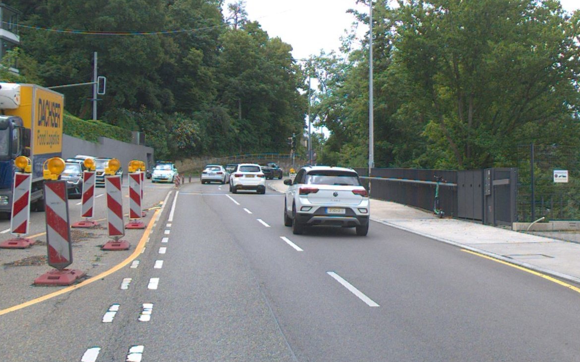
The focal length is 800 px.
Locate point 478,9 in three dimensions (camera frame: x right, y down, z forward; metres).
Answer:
(6.08, -5.29, 25.38)

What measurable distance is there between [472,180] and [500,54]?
3.72 metres

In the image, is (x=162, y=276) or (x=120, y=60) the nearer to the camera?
(x=162, y=276)

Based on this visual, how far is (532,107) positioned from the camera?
26.3 m

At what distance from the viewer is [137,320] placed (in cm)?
795

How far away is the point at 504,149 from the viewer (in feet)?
92.2

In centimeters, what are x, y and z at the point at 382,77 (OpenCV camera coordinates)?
(507, -540, 4336)

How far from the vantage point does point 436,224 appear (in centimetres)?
2226

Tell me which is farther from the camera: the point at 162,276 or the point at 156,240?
the point at 156,240

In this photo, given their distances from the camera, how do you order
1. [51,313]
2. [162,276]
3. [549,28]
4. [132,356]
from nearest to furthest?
[132,356], [51,313], [162,276], [549,28]

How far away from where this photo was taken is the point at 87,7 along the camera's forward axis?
256 feet

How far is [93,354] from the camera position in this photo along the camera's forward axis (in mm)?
6571

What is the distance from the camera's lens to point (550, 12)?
25069 mm

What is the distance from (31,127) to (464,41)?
1296cm

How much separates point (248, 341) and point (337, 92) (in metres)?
57.3

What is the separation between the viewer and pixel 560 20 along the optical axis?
2484 centimetres

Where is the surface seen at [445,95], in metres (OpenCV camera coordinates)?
(5.88, -3.07, 29.87)

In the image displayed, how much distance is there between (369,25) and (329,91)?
14.3 meters

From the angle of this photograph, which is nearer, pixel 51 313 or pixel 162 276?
pixel 51 313

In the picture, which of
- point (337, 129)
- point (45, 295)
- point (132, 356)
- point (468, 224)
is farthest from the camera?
point (337, 129)

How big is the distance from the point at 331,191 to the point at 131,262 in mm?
6046

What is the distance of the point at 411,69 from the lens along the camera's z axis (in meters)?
26.2

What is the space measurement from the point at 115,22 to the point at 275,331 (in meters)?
75.1
